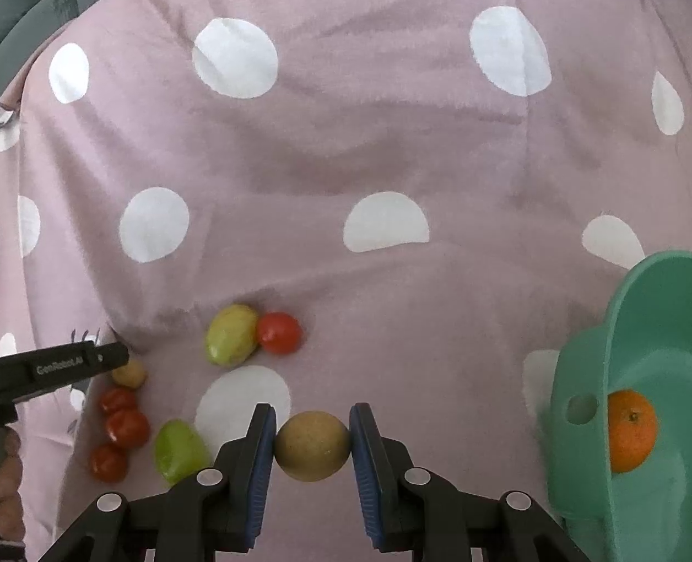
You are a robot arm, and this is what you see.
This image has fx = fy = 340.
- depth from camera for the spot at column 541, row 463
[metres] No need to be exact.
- The camera is 0.11 metres from the spot at column 541, row 463.
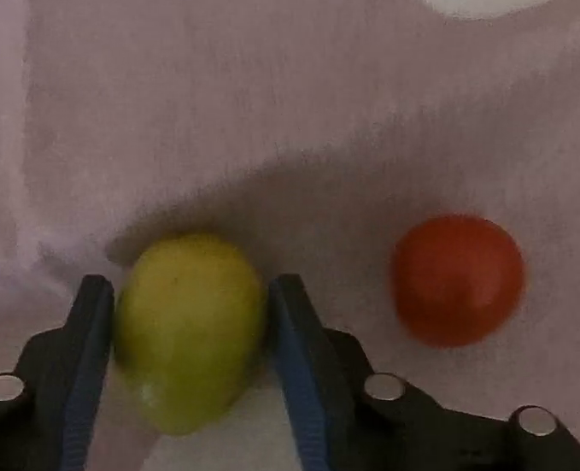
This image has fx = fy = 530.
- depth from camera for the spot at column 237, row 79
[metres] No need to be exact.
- The camera is 0.12 metres from the spot at column 237, row 79.
